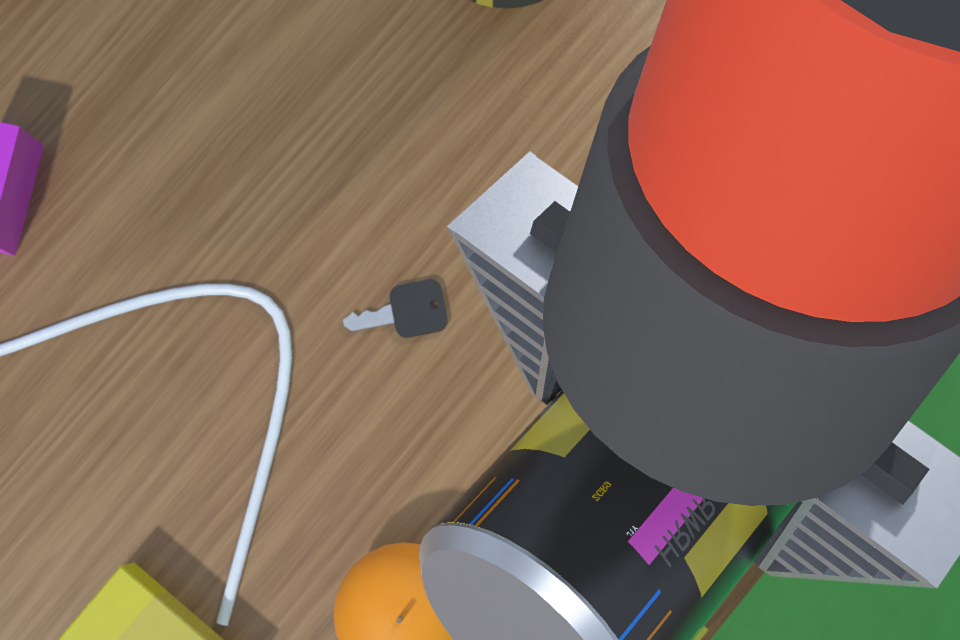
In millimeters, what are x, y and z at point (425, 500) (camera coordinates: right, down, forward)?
(-25, 83, 699)

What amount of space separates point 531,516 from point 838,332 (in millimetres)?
104

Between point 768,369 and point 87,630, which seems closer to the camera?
point 768,369

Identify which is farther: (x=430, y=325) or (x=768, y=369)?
(x=430, y=325)

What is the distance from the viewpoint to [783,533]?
1.174 ft

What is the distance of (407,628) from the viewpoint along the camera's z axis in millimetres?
637

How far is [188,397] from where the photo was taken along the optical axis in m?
0.704

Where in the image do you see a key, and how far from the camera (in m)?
(407, 311), 0.705 m

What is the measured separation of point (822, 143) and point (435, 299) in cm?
47.4

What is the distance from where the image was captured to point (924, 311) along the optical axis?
0.898ft

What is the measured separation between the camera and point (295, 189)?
2.345 ft

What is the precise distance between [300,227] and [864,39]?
0.513 meters

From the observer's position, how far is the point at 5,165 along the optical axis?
0.678 metres

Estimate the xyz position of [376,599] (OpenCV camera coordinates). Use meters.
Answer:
(-0.043, 0.117, 0.640)

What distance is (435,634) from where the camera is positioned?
64.0 cm

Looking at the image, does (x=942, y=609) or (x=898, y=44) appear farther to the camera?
(x=942, y=609)

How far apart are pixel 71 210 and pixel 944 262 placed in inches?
20.89

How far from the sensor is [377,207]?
714 mm
